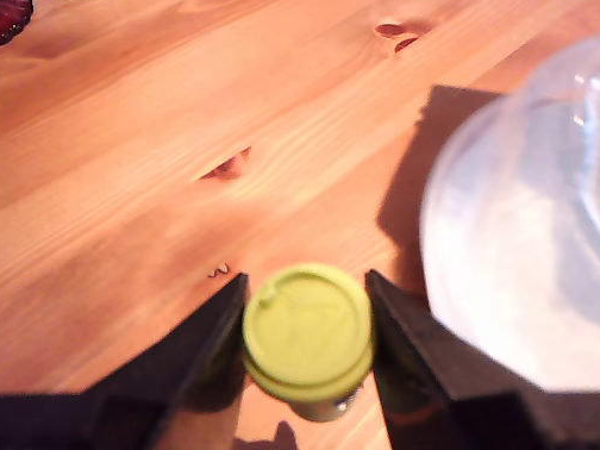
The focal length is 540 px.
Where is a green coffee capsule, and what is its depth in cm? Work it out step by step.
Location: (310, 336)
Endpoints: (271, 395), (350, 276)
Apparent size = √((350 − 271)² + (395 − 276)²) = 143 px
Physical size ≈ 2.9 cm
Depth = focal length × physical size / apparent size = 540 × 2.9 / 143 = 11.0 cm
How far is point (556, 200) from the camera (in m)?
0.227
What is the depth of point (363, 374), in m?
0.104
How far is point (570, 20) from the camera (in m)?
0.331
